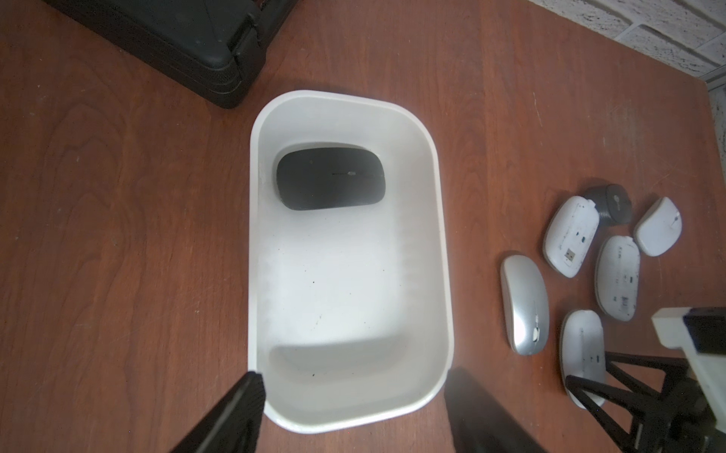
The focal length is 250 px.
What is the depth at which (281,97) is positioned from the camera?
199mm

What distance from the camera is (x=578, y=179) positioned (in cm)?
38.8

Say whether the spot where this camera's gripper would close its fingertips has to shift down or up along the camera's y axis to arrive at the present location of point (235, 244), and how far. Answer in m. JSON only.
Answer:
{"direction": "up", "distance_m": 0.040}

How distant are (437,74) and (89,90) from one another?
369mm

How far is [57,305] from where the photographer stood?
19.8 cm

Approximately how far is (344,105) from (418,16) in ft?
0.741

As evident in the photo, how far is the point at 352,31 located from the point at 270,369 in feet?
1.169

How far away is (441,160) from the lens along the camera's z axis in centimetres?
32.0

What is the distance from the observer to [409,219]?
264mm

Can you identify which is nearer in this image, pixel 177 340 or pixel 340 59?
pixel 177 340

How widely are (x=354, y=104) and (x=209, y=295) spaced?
205 millimetres

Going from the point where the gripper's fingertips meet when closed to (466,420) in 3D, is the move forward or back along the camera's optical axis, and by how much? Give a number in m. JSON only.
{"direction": "back", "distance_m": 0.017}

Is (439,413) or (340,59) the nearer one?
(439,413)

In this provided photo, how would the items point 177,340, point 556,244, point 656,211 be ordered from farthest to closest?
point 656,211 → point 556,244 → point 177,340

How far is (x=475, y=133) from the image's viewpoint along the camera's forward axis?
342mm

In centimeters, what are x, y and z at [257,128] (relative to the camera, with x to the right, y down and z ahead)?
(-7.5, -7.4, 19.2)

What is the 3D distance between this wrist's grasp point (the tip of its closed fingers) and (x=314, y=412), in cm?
12.3

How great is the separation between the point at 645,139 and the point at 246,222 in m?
0.669

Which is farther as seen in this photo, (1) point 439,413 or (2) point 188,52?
(1) point 439,413

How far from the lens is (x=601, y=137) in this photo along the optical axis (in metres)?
0.418

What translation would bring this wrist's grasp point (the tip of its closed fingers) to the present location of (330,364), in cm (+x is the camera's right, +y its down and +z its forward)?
(-2.6, 6.7, 14.8)

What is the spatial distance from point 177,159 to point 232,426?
240 millimetres

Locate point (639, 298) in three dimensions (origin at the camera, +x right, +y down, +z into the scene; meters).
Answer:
(0.436, 0.094, 0.391)

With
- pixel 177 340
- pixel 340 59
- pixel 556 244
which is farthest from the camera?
pixel 556 244

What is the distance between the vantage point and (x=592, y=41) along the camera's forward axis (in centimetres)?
44.7

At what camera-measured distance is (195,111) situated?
0.798 ft

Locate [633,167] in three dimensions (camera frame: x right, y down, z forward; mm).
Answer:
(471, -105, 432)
